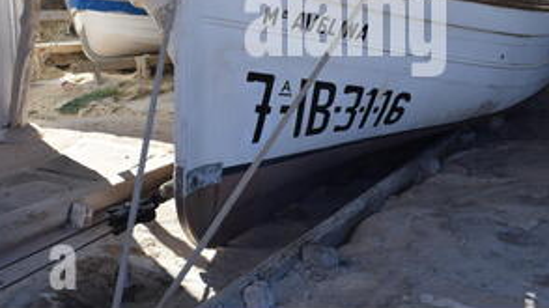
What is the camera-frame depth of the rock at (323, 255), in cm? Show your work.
Edge pixels: (302, 253), (340, 260)
Real span parallel to the image plane: about 20.6 cm
Apparent span = sqrt((340 - 302)^2 + (260 - 253)^2) = 39 px
Focal length: about 760 px
Depth = focal length * real span / apparent span = 760 * 20.6 / 39 = 401.4 cm
